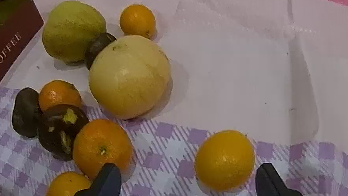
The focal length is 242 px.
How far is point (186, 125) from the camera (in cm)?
18.3
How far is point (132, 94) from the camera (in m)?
0.164
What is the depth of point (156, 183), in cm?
15.9
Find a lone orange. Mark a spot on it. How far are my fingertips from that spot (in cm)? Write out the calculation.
Where the fingertips would meet: at (190, 170), depth ≈ 12.9 cm
Lone orange: at (224, 159), depth ≈ 13.4 cm
Forward = object depth − fingertip depth = 13.4 − 12.9 = 0.5 cm
Right of the fingertips ≈ 2.0 cm
Down from the fingertips ≈ -0.5 cm
Total distance = √(forward² + right² + down²) = √(0.5² + 2.0² + (-0.5)²) = 2.1 cm
